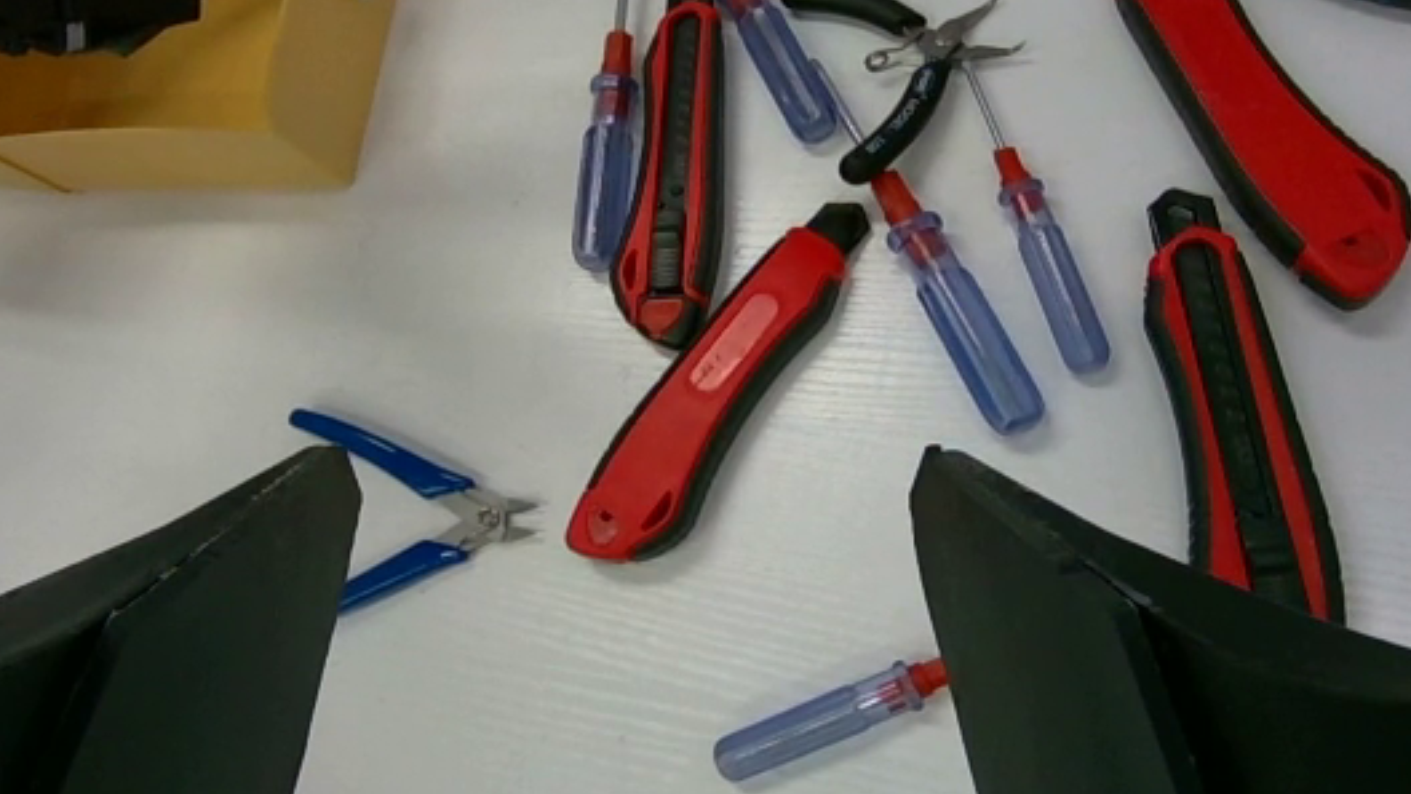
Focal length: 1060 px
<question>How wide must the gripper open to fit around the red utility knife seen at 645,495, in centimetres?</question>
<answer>The red utility knife seen at 645,495: about 3.1 cm.</answer>
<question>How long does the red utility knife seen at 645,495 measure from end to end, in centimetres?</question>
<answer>It comes to about 15.2 cm.</answer>
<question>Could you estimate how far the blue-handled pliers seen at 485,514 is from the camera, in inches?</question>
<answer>Roughly 15.7 in from the viewpoint.</answer>
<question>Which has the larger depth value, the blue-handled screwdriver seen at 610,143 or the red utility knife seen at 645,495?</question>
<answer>The blue-handled screwdriver, I'd say.</answer>
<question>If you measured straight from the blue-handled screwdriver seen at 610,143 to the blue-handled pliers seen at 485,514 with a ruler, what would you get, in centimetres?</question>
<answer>Roughly 15.3 cm.</answer>
